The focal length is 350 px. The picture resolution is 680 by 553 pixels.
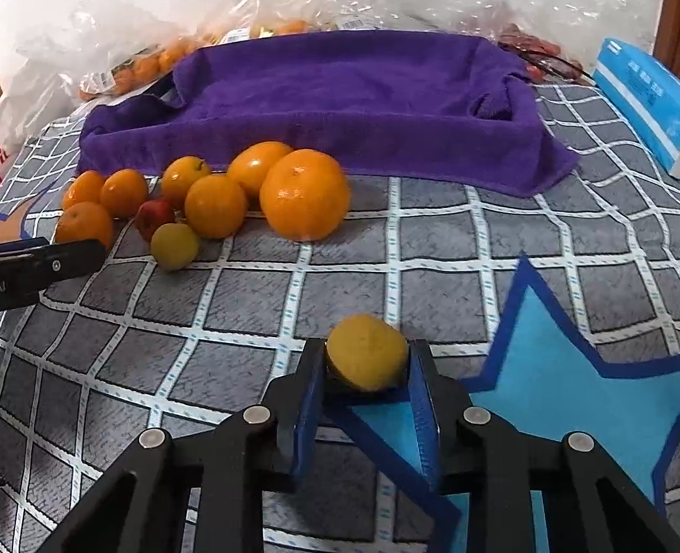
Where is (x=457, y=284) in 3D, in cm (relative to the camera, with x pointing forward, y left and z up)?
(14.4, -5.0, -0.4)

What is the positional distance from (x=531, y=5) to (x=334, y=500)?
518mm

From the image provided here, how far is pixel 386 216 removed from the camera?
17.4 centimetres

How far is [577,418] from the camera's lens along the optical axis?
9.8cm

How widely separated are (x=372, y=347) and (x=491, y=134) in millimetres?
131

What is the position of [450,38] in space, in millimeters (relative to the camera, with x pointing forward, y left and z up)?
(274, -106, 235)

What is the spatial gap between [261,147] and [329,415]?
0.139 metres

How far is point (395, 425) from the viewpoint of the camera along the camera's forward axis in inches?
4.18

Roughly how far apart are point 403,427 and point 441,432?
0.125 ft

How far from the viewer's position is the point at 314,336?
0.138 metres

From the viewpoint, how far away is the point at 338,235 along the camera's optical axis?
0.556 feet

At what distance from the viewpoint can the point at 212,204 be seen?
16.3 cm

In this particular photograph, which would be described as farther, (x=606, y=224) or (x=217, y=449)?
(x=606, y=224)

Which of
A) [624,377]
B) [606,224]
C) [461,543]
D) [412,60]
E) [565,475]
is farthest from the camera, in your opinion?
[412,60]

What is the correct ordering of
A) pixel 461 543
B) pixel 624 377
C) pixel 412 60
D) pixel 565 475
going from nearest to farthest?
pixel 565 475
pixel 461 543
pixel 624 377
pixel 412 60

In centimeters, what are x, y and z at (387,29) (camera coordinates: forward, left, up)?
(29.1, -4.4, 25.2)

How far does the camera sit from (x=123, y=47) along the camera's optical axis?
0.316 m

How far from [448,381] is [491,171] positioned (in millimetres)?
130

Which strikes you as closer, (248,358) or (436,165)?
(248,358)

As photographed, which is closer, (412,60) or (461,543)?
(461,543)

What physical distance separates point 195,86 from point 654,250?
0.410m

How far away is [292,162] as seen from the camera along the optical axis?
0.152m

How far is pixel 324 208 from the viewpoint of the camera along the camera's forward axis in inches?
5.87
